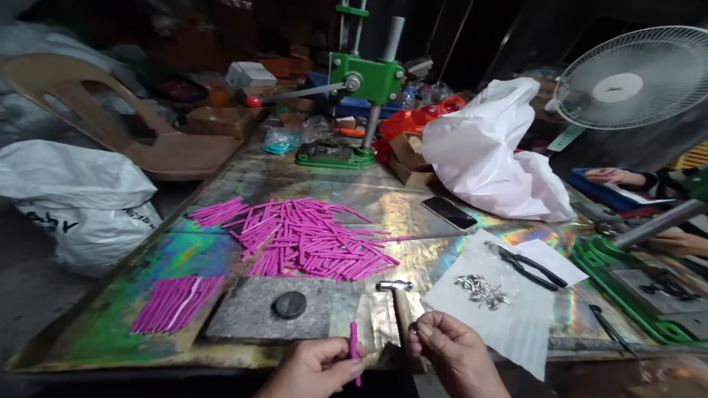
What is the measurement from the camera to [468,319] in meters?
0.394

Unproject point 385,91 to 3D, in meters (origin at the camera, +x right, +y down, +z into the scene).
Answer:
(0.087, -0.382, 0.603)

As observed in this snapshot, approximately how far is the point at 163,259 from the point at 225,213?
0.512 feet

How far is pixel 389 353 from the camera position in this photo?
333 mm

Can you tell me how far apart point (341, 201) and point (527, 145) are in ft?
7.512

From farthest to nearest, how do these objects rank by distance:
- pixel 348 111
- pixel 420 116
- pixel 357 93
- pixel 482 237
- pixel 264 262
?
pixel 348 111 > pixel 420 116 > pixel 357 93 > pixel 482 237 > pixel 264 262

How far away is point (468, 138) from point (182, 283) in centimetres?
67.5

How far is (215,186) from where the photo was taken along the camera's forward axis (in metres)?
0.634

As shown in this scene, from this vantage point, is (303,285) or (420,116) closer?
(303,285)

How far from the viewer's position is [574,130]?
1116mm

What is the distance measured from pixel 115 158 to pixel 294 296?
878 millimetres

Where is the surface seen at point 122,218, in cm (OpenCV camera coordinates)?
(-67.2, 7.5, 70.5)

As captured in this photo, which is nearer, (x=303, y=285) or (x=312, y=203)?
(x=303, y=285)

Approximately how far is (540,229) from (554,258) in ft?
0.422

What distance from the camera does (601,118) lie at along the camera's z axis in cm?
95.2

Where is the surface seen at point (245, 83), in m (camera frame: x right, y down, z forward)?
(-0.595, -0.851, 1.277)

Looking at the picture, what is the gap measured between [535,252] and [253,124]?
1421 mm

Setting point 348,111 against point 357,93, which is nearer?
point 357,93

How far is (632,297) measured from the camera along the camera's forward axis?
0.434 metres

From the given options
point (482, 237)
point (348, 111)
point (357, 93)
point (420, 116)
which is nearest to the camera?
point (482, 237)

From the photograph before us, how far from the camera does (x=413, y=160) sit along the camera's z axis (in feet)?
2.290

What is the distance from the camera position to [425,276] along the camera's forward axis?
455 mm

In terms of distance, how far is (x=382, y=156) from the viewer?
830 mm
